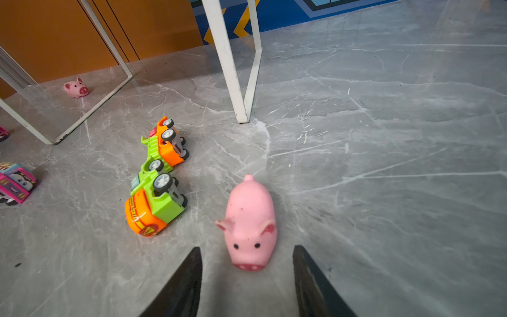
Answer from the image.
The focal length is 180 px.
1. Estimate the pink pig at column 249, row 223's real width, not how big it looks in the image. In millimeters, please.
30mm.
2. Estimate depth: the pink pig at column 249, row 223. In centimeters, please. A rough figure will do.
10cm.
